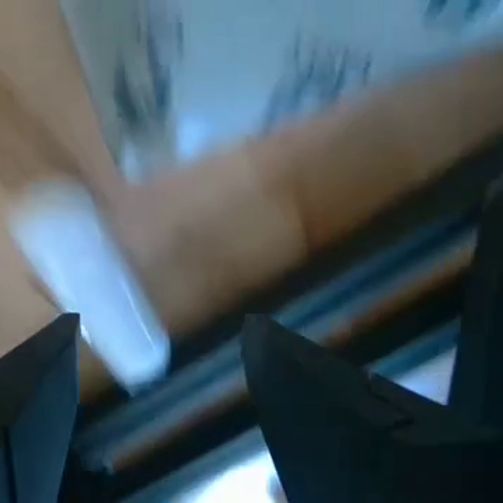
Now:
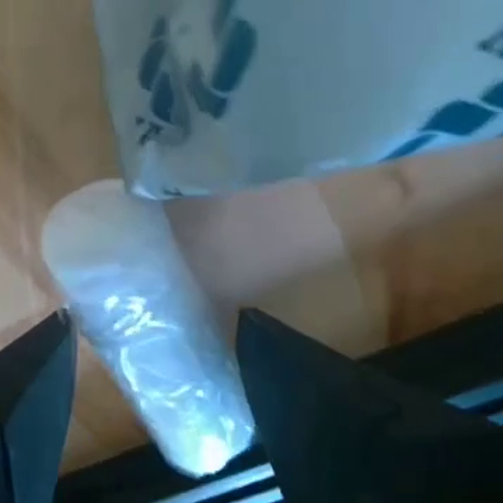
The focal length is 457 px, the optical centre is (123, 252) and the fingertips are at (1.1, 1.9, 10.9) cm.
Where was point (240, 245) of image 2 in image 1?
[189, 192]
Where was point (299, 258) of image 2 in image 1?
[230, 194]
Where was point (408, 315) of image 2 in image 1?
[315, 224]
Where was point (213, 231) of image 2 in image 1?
[167, 183]
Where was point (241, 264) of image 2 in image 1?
[190, 202]
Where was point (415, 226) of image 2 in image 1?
[306, 163]
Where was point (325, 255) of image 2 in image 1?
[245, 190]
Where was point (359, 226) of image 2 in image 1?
[266, 168]
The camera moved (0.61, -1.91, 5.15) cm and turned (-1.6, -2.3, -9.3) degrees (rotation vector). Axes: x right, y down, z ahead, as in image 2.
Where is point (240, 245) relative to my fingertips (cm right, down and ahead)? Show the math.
Same point in image 1: (189, 192)
Lens distortion: small
Corrected for the turn = (189, 192) rotated by (1.6, 2.3, 9.3) degrees = (218, 192)
Parallax in y = 192 - 245 = -53 px
Pixels from centre = 192 - 252 = -60 px
Depth = (focal length × move down - pixels from centre × move ahead) / parallax = (457 × (-1.91) - (-60) × 5.15) / (-53) = (-872.87 - (-309)) / (-53) = -563.87 / (-53) = 10.6 cm
Right of the camera = (x - centre x) × depth / focal length = (240 - 123) × 10.6 / 457 = 2.7 cm
Down from the camera = (y - centre y) × depth / focal length = (245 - 252) × 10.6 / 457 = -0.2 cm
Offset = (right, down, depth) - fingertips = (2.7, -0.2, 10.6) - (1.1, 1.9, 10.9) = (1.6, -2.1, -0.3) cm
Is that point where the fingertips would close? no
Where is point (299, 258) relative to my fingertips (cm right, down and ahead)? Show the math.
Same point in image 1: (230, 194)
Lens distortion: small
Corrected for the turn = (230, 194) rotated by (1.6, 2.3, 9.3) degrees = (259, 200)
Parallax in y = 200 - 258 = -58 px
Pixels from centre = 200 - 252 = -52 px
Depth = (focal length × move down - pixels from centre × move ahead) / parallax = (457 × (-1.91) - (-52) × 5.15) / (-58) = (-872.87 - (-267.8)) / (-58) = -605.07 / (-58) = 10.4 cm
Right of the camera = (x - centre x) × depth / focal length = (299 - 123) × 10.4 / 457 = 4.0 cm
Down from the camera = (y - centre y) × depth / focal length = (258 - 252) × 10.4 / 457 = 0.1 cm
Offset = (right, down, depth) - fingertips = (4.0, 0.1, 10.4) - (1.1, 1.9, 10.9) = (2.9, -1.8, -0.5) cm
Is that point where the fingertips would close? maybe
